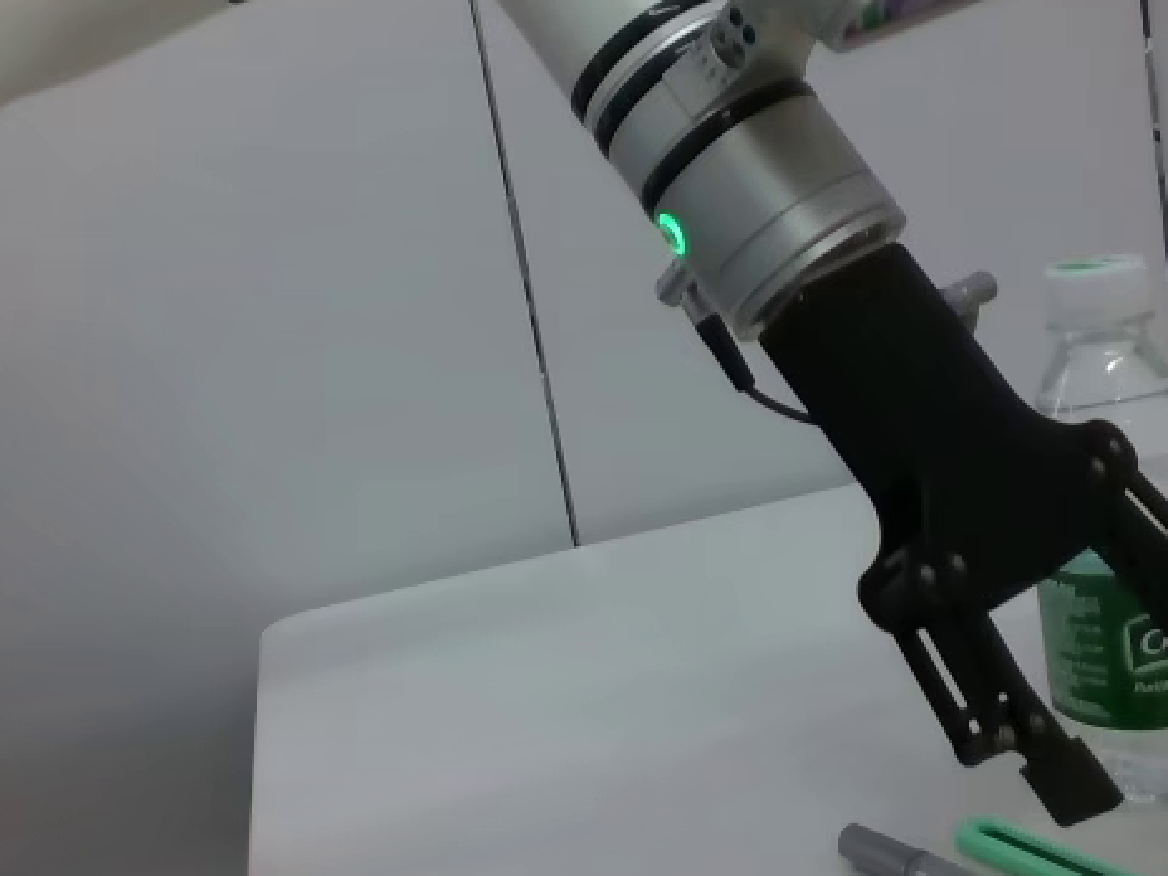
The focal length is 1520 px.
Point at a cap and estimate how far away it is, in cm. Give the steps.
Pixel: (1106, 290)
Endpoints: (1100, 258), (1100, 325)
Apparent span = 325 - 258 = 67 px
Actual span ≈ 2.1 cm
Depth = focal length × actual span / apparent span = 1520 × 2.1 / 67 = 47.6 cm
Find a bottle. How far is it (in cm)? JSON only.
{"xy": [1166, 743], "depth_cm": 49.0}
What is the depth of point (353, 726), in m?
0.69
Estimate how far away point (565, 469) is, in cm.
91.7
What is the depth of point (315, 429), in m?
0.88
